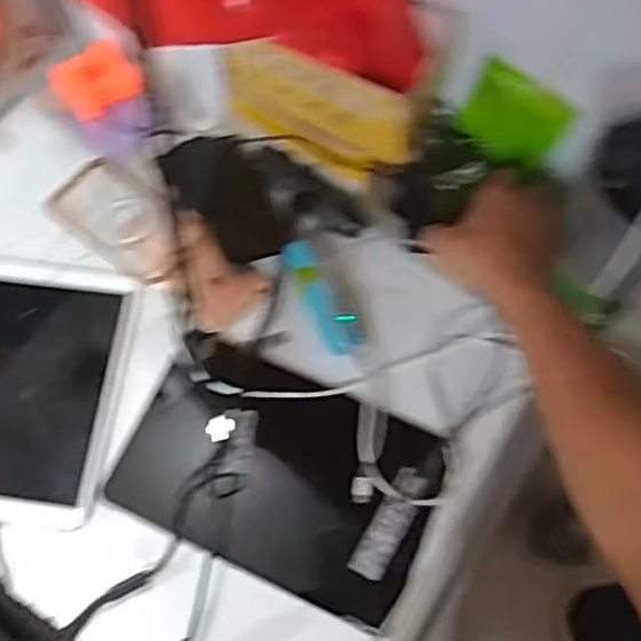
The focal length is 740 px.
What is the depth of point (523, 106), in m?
0.689
